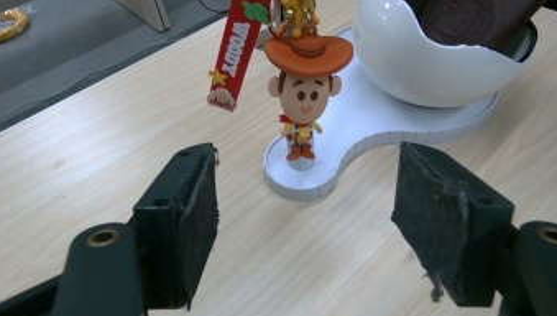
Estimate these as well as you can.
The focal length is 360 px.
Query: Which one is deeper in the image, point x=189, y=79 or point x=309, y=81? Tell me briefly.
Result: Point x=189, y=79, I'd say.
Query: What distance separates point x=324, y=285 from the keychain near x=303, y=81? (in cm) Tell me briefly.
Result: ~12.7 cm
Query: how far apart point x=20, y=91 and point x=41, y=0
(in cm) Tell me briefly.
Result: ~81.2 cm
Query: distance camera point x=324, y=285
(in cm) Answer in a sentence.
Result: It's 22.7 cm away.
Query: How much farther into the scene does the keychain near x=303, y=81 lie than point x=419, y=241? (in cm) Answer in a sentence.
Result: The keychain near x=303, y=81 is farther by 10.8 cm.
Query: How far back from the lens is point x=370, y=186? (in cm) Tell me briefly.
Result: Somewhere near 26.9 cm.
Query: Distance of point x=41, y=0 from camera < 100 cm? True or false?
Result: false
